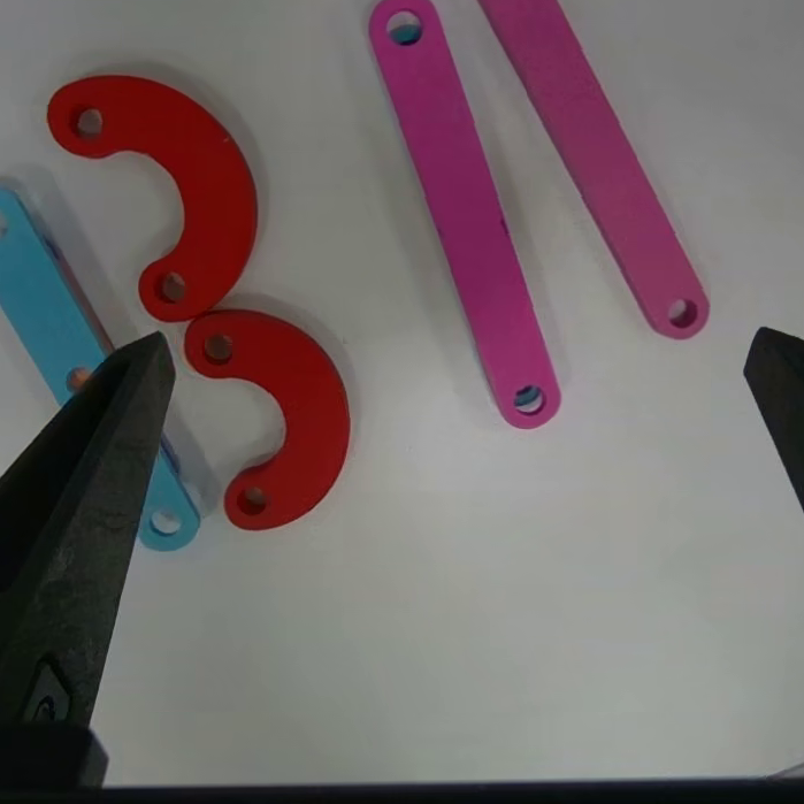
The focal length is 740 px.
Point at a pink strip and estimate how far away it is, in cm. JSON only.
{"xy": [653, 250], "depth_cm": 22.6}
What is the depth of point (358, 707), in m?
0.267
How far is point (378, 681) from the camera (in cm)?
26.4
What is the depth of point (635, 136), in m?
0.221
